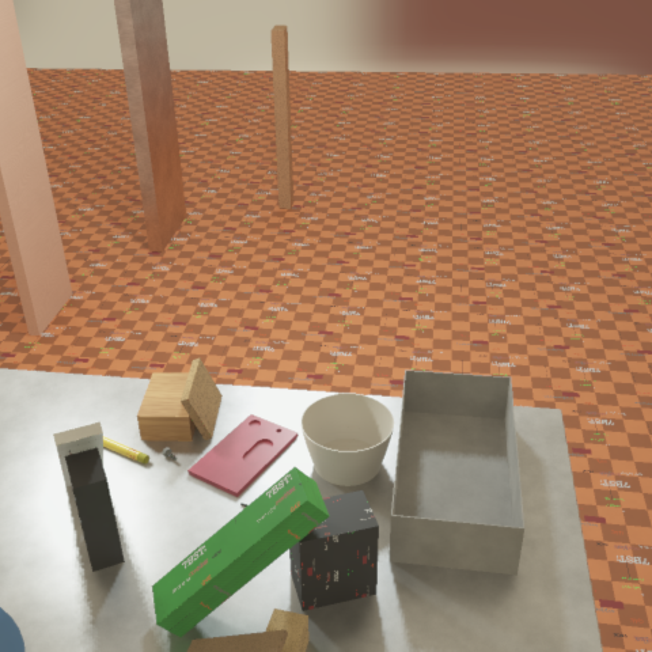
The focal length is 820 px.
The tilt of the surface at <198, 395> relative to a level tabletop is 68°.
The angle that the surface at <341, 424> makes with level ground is 76°.
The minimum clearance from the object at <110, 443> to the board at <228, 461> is 7 cm.
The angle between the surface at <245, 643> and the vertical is 64°.
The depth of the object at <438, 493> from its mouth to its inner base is 8 cm.
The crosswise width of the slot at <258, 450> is 3 cm.
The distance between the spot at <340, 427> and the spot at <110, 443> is 36 cm.
